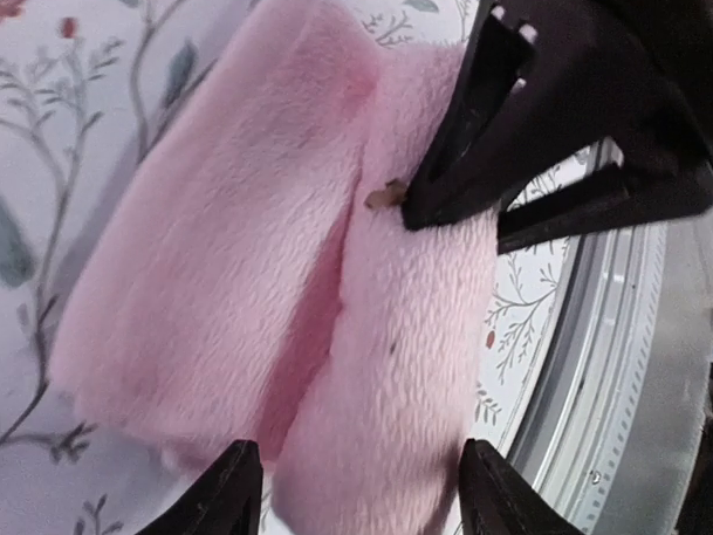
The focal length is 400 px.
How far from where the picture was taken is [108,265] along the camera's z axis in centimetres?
9.5

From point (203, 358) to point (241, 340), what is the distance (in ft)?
0.04

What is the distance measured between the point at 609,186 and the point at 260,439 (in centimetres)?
11.3

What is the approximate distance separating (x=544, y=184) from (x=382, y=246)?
15.0 cm

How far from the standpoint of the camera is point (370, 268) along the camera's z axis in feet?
0.34

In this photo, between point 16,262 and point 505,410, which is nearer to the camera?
point 16,262

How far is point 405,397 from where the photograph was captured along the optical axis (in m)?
0.09

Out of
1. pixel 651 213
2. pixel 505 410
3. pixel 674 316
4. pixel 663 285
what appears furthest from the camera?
pixel 674 316

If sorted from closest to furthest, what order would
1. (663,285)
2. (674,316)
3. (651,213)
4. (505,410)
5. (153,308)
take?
1. (651,213)
2. (153,308)
3. (505,410)
4. (663,285)
5. (674,316)

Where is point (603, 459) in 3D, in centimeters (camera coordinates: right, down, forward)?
(18.1, 14.3, 23.3)

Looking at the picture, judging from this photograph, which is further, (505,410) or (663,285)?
(663,285)

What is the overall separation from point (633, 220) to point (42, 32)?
18.4cm

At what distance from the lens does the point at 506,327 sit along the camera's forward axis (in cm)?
18.1

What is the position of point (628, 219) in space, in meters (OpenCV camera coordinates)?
(0.067, -0.011, 0.082)

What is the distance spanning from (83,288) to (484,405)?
0.17 meters

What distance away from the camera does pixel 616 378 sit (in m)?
0.24

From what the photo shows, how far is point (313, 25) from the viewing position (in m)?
0.11

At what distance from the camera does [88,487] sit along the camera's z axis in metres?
0.09

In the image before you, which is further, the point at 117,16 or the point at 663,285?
the point at 663,285

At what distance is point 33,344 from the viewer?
3.39 inches

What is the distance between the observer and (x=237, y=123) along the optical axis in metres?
0.11

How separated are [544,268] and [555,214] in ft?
0.41

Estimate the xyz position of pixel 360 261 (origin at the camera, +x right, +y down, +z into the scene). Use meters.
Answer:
(0.001, -0.002, 0.107)
